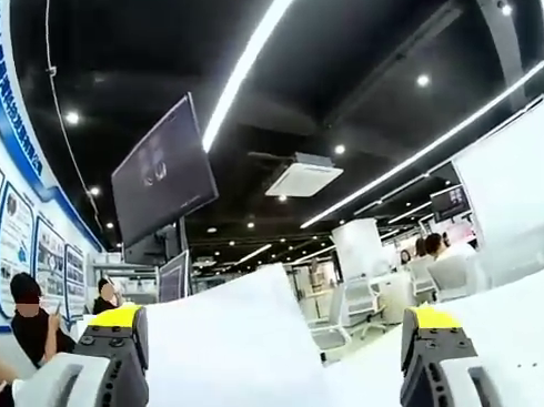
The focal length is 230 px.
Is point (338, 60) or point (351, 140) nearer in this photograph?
point (338, 60)

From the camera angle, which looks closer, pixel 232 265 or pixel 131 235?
pixel 131 235

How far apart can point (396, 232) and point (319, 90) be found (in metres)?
4.200

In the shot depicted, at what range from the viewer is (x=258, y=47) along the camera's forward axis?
144.0cm

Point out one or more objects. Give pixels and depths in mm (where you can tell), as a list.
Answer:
- white sheet (237, 380)
- hanging monitor (163, 175): 702 mm

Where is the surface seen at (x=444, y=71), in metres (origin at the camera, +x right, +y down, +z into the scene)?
(2.371, -1.840, 2.173)

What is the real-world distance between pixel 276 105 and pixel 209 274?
424.1cm

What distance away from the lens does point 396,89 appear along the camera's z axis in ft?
8.289

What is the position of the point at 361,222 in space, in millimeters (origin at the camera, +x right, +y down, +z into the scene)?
(2124, 446, 5271)

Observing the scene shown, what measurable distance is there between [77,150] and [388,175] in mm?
5209

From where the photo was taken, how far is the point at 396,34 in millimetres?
1824

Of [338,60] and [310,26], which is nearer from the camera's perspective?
[310,26]

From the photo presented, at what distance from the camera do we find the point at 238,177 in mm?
3764

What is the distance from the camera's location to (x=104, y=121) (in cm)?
217.5

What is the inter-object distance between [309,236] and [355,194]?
4.808ft

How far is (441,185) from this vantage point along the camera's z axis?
5.162 m

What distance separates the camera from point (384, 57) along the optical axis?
203.8 cm

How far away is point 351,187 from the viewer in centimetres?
470.8
